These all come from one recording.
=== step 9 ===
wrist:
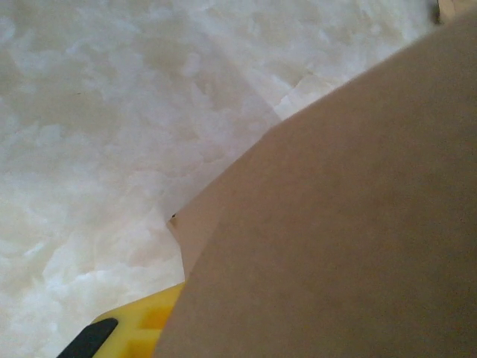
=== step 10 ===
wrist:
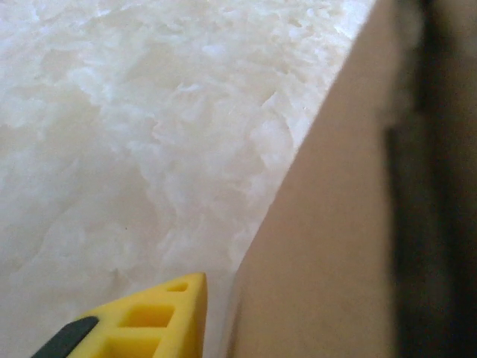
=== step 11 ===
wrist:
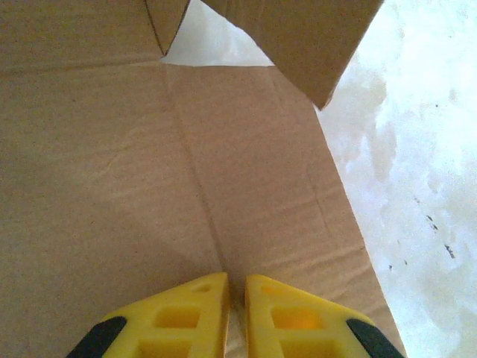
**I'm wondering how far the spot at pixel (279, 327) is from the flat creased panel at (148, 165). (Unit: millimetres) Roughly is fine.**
65 millimetres

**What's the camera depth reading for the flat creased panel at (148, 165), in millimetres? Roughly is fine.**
101 millimetres

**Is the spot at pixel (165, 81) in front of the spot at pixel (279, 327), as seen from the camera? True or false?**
False

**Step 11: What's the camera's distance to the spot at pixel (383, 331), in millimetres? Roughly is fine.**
108 millimetres

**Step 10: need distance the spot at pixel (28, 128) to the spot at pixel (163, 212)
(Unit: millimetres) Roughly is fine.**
111 millimetres

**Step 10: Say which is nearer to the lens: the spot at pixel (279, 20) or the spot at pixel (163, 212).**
The spot at pixel (163, 212)

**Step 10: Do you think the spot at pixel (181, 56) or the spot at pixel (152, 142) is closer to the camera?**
The spot at pixel (152, 142)

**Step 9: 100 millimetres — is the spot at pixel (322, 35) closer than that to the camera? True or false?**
False

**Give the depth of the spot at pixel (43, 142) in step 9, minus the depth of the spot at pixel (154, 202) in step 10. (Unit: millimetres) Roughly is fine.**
45 millimetres

